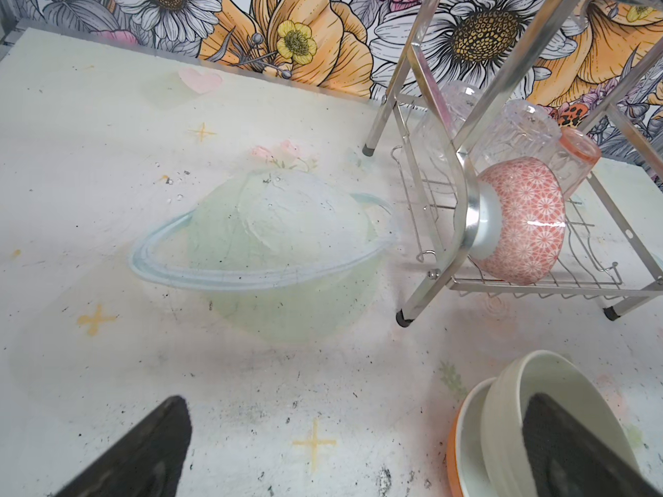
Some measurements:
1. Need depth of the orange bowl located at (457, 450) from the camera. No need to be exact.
25cm.
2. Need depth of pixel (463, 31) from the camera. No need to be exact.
49cm.
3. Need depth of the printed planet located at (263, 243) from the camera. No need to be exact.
35cm.
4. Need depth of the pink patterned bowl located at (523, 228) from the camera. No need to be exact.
27cm.
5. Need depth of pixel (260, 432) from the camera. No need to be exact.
27cm.
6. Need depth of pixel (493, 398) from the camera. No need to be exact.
24cm.
